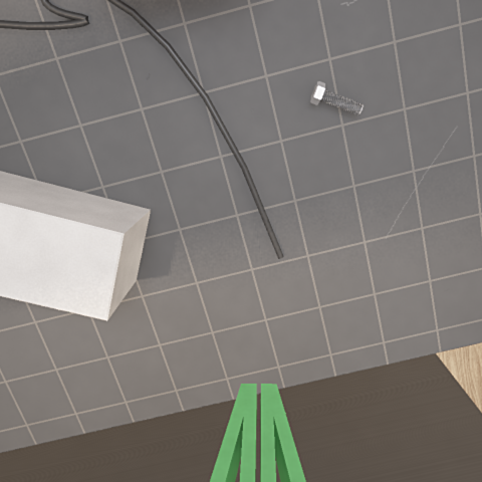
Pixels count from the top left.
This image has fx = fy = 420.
How far apart are the jaw tips and the block?

roughly 7.9 inches

How far ahead of the fingertips is the bolt, measured along the gripper's pointing direction?

roughly 8.7 inches

The bolt: does the gripper go up or down in its camera picture to point straight at it?

up

left or right of the gripper, the bolt?

right

Estimate how far point (9,226) sits to the left or right of the gripper tips.

left: 5.5 inches

